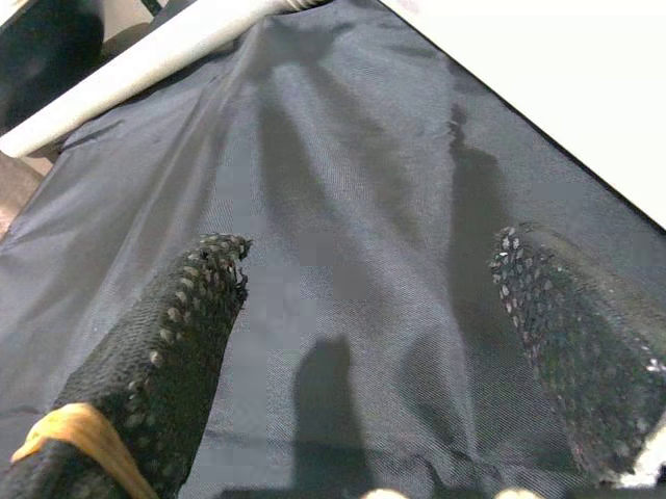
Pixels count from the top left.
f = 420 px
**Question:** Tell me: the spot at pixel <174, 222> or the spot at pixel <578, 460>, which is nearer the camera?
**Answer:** The spot at pixel <578, 460>.

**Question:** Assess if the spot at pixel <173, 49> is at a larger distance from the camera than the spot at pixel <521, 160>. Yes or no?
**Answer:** Yes.

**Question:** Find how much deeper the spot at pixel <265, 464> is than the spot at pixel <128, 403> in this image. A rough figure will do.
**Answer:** ~7 centimeters.

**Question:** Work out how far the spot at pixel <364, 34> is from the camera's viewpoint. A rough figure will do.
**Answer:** ~24 centimeters.

